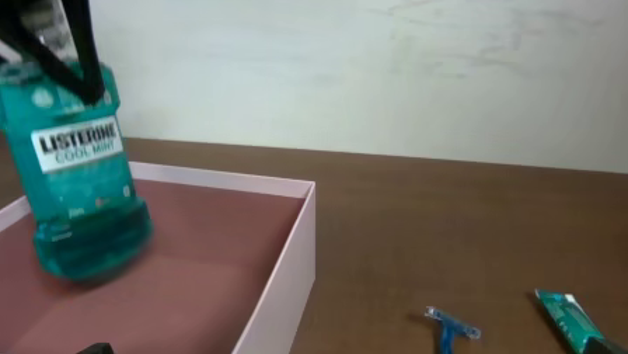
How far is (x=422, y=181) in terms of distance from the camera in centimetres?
55.6

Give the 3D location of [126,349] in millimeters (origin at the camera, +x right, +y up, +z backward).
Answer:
(-130, -120, -317)

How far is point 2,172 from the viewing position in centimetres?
56.8

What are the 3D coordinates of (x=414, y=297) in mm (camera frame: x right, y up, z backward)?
(83, -99, -366)

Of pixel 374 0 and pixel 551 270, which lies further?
pixel 374 0

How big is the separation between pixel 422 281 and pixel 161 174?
23.4 centimetres

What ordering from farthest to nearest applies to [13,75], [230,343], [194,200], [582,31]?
1. [582,31]
2. [194,200]
3. [230,343]
4. [13,75]

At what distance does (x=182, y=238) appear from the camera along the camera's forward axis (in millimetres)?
392

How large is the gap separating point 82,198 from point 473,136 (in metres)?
0.474

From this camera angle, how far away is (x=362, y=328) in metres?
0.335

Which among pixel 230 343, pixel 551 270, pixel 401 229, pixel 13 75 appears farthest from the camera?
pixel 401 229

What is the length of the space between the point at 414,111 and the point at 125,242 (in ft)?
1.321

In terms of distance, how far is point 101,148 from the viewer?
299 mm

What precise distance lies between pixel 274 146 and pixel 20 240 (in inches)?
14.48

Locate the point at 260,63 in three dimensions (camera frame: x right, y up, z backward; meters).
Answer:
(-0.068, 0.144, -0.598)

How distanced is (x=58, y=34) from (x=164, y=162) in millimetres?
337

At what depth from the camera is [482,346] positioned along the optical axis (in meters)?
0.318

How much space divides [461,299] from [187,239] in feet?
0.775

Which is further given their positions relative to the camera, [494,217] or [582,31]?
[582,31]

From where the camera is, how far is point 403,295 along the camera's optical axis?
36.8 cm

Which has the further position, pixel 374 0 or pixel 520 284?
pixel 374 0

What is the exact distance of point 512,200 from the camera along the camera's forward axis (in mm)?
517

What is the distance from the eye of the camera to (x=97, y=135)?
0.297 m
